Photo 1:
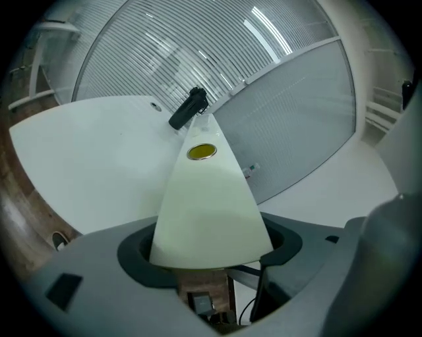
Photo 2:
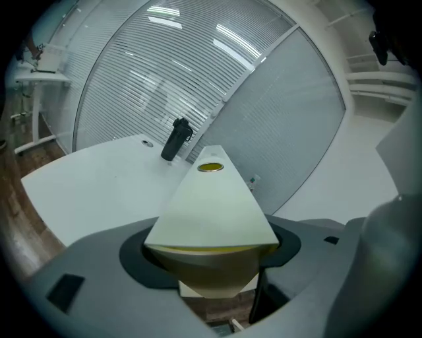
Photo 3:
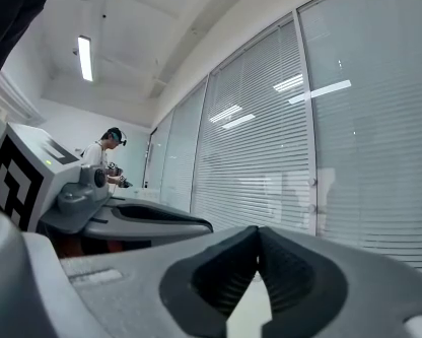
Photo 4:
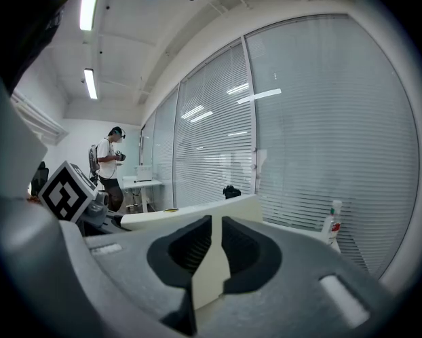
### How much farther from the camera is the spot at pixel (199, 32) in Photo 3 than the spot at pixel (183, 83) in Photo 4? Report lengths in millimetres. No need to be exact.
842

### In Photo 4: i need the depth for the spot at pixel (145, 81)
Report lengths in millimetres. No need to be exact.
2230

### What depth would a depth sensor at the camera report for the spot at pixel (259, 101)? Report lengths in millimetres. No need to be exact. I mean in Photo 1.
509

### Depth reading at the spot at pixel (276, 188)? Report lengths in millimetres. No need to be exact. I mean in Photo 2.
814

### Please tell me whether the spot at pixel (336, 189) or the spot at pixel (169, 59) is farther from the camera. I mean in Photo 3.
spot at pixel (169, 59)

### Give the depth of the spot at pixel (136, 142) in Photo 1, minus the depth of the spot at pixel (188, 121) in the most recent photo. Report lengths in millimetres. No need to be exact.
-950

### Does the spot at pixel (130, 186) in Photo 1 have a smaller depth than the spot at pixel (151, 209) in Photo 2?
Yes

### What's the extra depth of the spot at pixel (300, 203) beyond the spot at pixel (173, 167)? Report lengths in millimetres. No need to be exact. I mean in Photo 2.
301

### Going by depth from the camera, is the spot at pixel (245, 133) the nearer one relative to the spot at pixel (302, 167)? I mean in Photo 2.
Yes

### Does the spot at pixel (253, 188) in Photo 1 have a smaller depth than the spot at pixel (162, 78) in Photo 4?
Yes

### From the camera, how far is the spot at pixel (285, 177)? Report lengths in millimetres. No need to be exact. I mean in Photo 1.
865

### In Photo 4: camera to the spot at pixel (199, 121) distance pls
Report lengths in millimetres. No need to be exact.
1021

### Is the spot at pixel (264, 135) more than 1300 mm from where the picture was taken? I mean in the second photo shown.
No

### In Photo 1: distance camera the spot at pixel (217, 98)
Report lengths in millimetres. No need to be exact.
502

